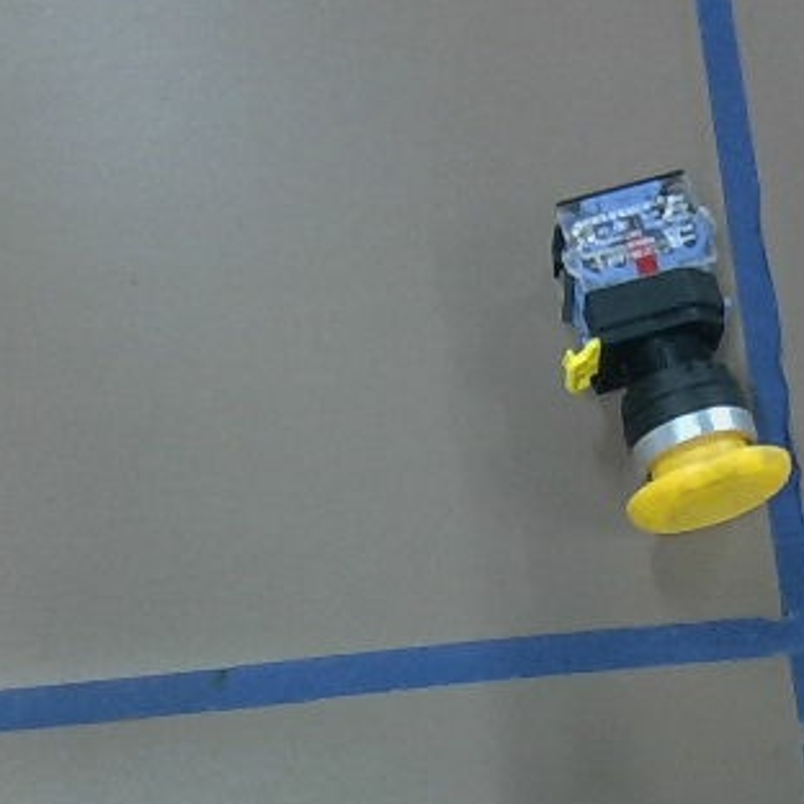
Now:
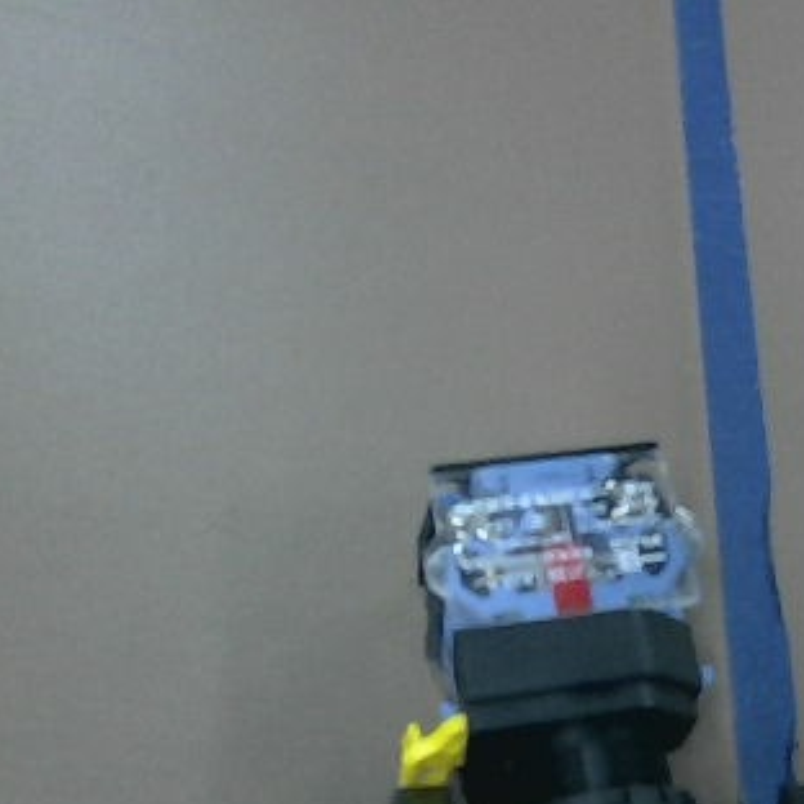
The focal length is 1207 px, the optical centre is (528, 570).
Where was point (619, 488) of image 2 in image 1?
[665, 200]
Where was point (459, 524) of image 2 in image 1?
[578, 234]
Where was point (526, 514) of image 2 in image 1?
[614, 222]
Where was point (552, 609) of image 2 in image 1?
[636, 274]
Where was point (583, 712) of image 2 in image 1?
[661, 327]
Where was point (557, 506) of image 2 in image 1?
[631, 215]
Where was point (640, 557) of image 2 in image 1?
[681, 238]
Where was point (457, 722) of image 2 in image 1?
[594, 342]
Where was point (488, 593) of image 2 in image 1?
[599, 271]
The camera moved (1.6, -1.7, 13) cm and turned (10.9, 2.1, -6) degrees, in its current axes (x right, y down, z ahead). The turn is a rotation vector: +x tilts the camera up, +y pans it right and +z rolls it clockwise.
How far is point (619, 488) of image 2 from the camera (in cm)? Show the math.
Match in image 1: (665, 200)
Lens distortion: small
With the camera's turn undone = (665, 200) rotated by (-10.9, -2.1, 6) degrees = (641, 454)
Disparity in y = 454 - 488 = -34 px
Pixels from centre = 454 - 570 = -116 px
Depth = (focal length × move down - pixels from centre × move ahead) / disparity = (1207 × (-1.7) - (-116) × 13) / (-34) = (-2051.9 - (-1508)) / (-34) = -543.9 / (-34) = 16.0 cm
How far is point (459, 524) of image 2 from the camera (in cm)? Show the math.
Match in image 1: (578, 234)
Lens distortion: small
With the camera's turn undone = (578, 234) rotated by (-10.9, -2.1, 6) degrees = (555, 476)
Disparity in x = 555 - 459 = 96 px
Pixels from centre = 555 - 528 = 27 px
Depth = (focal length × move right - pixels from centre × move ahead) / disparity = (1207 × 1.6 - 27 × 13) / 96 = (1931.2 - 351) / 96 = 1580.2 / 96 = 16.5 cm
